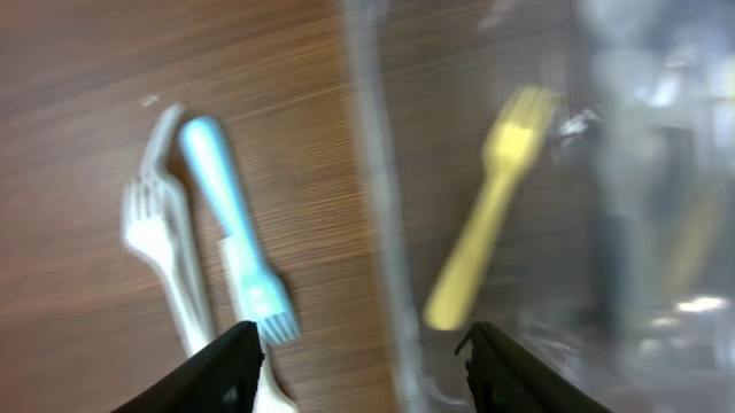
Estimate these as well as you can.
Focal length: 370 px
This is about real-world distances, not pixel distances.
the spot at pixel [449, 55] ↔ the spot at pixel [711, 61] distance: 16.3 cm
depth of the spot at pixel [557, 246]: 24.4 cm
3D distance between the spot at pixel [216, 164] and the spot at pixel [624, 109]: 26.3 cm
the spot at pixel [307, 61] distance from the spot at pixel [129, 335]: 22.2 cm
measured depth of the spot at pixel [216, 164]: 23.8 cm
